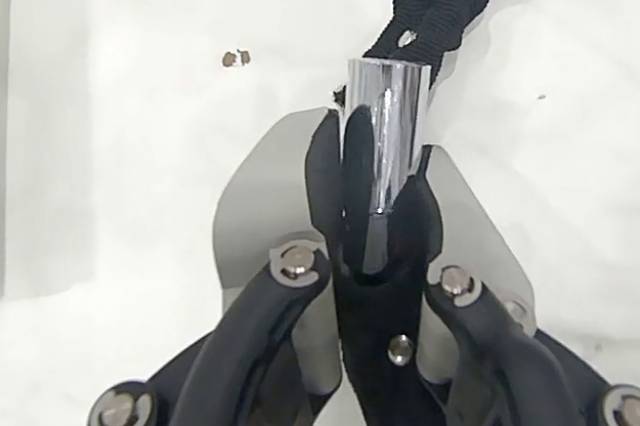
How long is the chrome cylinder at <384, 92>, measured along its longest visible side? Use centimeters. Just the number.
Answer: 4.8
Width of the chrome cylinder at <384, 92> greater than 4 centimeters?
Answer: No.
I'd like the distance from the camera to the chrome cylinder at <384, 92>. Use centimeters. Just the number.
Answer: 11.4
